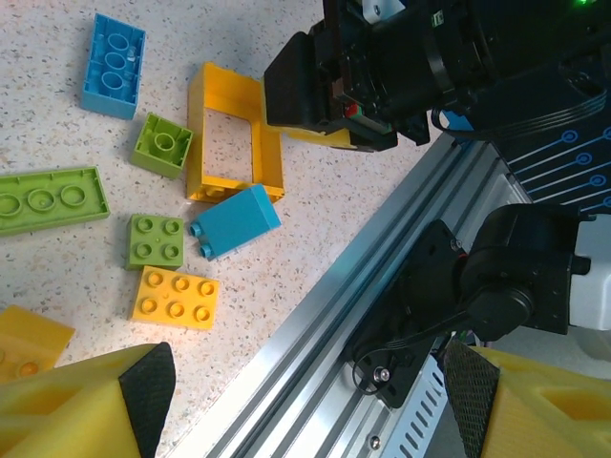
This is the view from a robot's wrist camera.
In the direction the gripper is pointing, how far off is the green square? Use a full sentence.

The forward offset of the green square from the gripper's fingertips along the approach axis is 13.2 cm.

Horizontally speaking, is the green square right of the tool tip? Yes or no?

no

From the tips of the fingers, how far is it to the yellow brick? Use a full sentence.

Right now, the yellow brick is 15.6 cm from the gripper tips.

